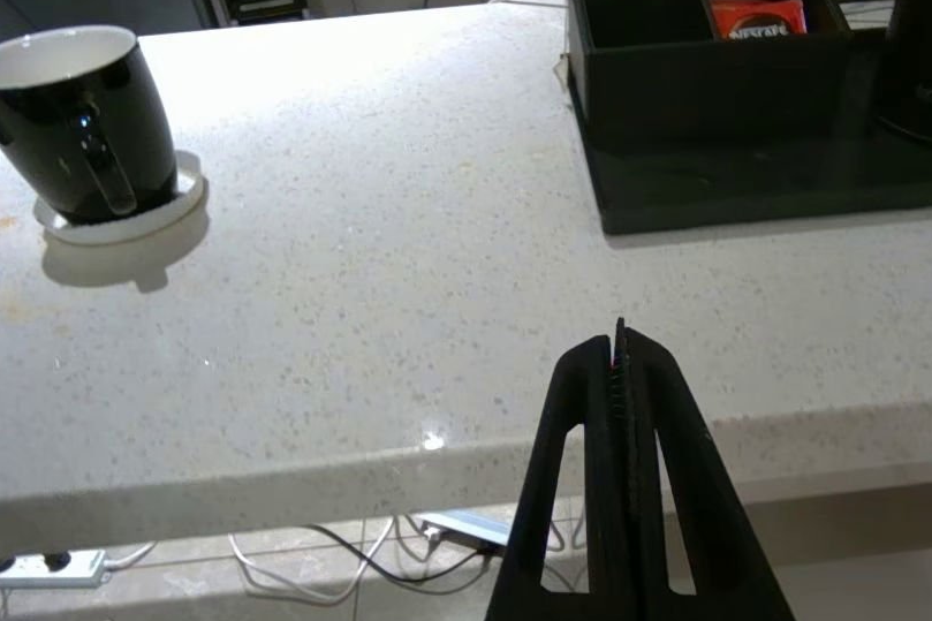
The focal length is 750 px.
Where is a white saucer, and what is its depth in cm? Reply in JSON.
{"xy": [128, 229], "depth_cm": 40.1}
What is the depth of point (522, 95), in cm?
50.4
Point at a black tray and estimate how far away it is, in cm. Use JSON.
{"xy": [865, 168], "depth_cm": 39.7}
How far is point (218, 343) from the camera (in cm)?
33.6
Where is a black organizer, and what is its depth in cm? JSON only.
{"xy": [732, 134], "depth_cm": 43.5}
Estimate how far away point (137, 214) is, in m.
0.403
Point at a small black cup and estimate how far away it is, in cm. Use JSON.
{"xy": [57, 85], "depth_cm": 35.8}
